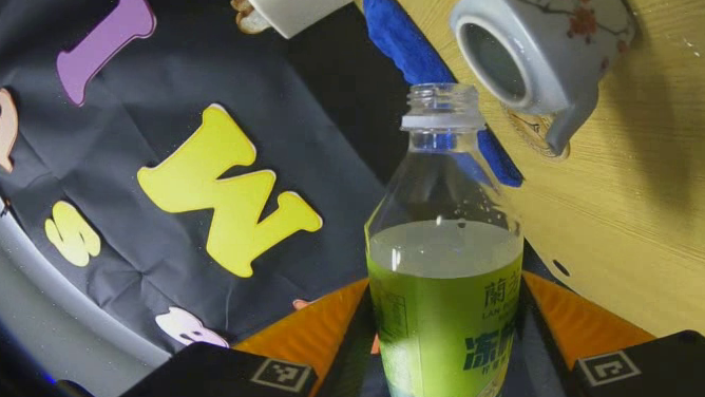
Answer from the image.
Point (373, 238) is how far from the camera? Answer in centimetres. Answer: 10.6 cm
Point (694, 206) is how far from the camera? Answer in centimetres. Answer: 13.0 cm
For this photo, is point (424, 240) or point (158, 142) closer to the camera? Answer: Point (424, 240)
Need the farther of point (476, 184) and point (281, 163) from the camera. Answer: Point (281, 163)
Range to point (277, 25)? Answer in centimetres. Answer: 40.2 cm
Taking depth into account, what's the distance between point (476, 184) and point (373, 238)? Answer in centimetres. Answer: 3.8 cm
